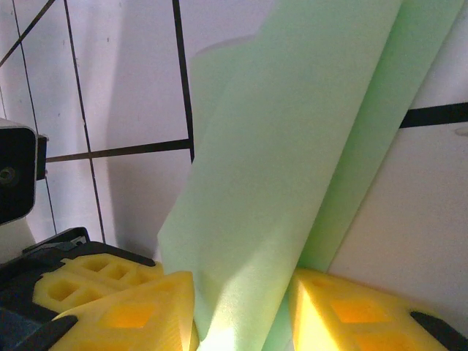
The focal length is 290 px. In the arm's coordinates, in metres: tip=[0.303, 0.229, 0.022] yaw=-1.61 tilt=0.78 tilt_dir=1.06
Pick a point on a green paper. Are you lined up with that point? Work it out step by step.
Green paper: pixel (236, 228)
Spot straight below the gripper: (240, 285)
Offset right in the image ≈ -0.001 m
Offset up in the image ≈ 0.019 m
Image right, in the arm's axes = (cos(yaw), sin(yaw)) = (cos(-1.61), sin(-1.61)) = (-0.039, -0.999)
Image up, in the arm's axes = (-sin(yaw), cos(yaw)) = (0.999, -0.039)
Move = offset right × image right + offset up × image up = -0.001 × (-0.039, -0.999) + 0.019 × (0.999, -0.039) = (0.019, 0.000) m
Target = tip + move = (0.303, 0.229) + (0.019, 0.000) = (0.322, 0.229) m
Distance to move = √(0.019² + 0.000²) = 0.019 m
Lined up (within 0.02 m)? 0.019 < 0.02, so yes
